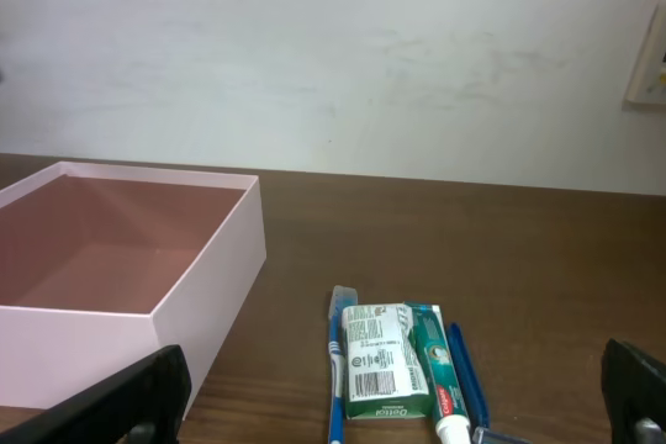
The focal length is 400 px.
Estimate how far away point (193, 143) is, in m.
0.608
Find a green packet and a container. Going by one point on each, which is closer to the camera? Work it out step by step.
Green packet: pixel (386, 394), depth ≈ 25.1 cm
Container: pixel (128, 253), depth ≈ 41.1 cm
Comparison: 25.1 < 41.1
Closer to the camera: green packet
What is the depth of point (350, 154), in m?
0.613
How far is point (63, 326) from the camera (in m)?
0.223
